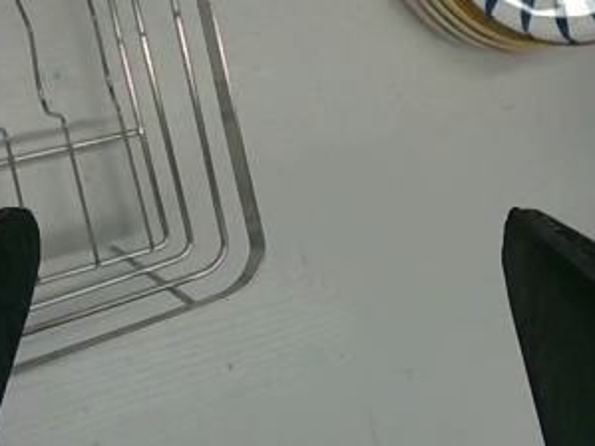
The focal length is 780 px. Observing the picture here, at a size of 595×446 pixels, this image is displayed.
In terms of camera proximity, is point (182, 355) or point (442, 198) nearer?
point (182, 355)

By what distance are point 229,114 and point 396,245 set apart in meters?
0.145

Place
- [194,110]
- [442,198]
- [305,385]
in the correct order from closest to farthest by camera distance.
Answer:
[194,110]
[305,385]
[442,198]

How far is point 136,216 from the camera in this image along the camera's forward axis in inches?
17.15

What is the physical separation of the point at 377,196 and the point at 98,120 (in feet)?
0.616

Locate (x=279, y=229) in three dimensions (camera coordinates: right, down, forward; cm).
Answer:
(-1.1, 0.3, 47.9)

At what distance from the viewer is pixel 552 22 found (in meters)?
0.499

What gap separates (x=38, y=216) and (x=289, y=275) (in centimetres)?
15.4

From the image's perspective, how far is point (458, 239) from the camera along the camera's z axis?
1.792 feet

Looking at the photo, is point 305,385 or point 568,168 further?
point 568,168

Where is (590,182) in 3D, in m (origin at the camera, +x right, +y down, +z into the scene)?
(0.230, -0.033, 0.609)

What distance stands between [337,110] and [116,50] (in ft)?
0.480

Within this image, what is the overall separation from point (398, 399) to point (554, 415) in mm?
408

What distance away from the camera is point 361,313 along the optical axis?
50.9 cm

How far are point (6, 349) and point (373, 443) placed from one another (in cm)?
40.6

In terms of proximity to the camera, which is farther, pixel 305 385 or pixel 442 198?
pixel 442 198

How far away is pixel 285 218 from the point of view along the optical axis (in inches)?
18.91

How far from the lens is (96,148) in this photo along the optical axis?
42.3cm

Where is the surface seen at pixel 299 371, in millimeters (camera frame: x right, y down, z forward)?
(1, 89, 488)

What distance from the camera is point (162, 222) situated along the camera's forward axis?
443 mm

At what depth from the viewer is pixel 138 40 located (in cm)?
43.3

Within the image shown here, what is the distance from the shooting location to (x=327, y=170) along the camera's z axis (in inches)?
19.44

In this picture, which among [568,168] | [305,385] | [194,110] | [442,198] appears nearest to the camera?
[194,110]
